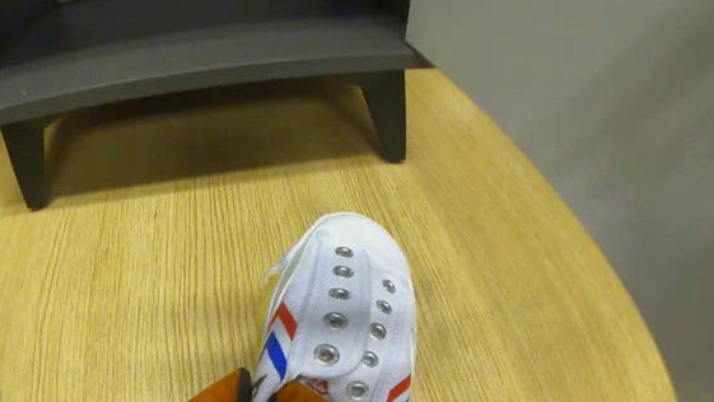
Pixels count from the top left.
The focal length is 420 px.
**Question:** How far off is the wooden floor seen at (43, 331) from whoever took this picture?
**Answer:** approx. 19.4 cm

**Question:** How far off is point (458, 300) from whoever took this picture?
**Answer:** approx. 27.2 cm

**Question:** How far off is the dark grey shoe cabinet seen at (172, 51) from whoever took this picture?
**Answer:** approx. 23.6 cm

**Question:** How far off is point (527, 379) from whoever took this picture?
**Answer:** approx. 23.5 cm

**Question:** How far off is point (153, 311) from whoever took this picture?
**Answer:** approx. 22.0 cm

**Question:** How far off is point (169, 235) from whoever took this picture?
**Answer:** approx. 25.9 cm

**Question:** Find which of point (194, 122) and point (555, 305) lies farther from the camera.
**Answer:** point (194, 122)

**Question:** depth from camera for point (526, 232)
**Answer:** approx. 32.6 cm

